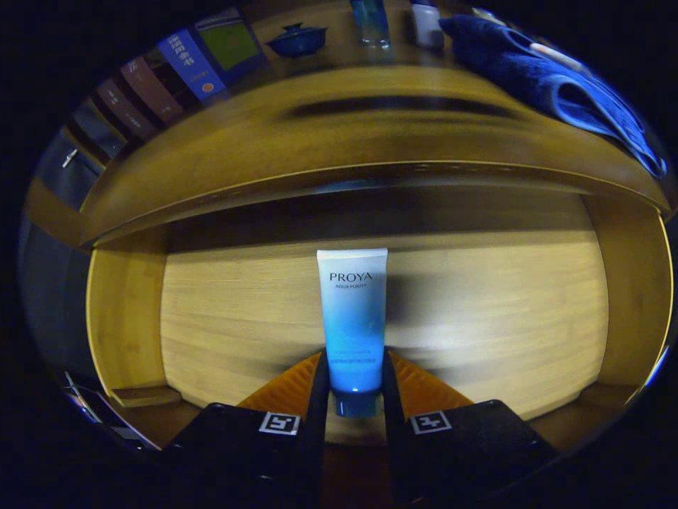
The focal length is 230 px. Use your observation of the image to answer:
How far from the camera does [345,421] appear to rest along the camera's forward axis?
0.131 m

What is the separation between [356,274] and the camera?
0.349 ft

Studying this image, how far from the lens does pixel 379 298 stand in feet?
0.351

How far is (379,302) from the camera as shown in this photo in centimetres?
10.7

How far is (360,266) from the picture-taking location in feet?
0.348
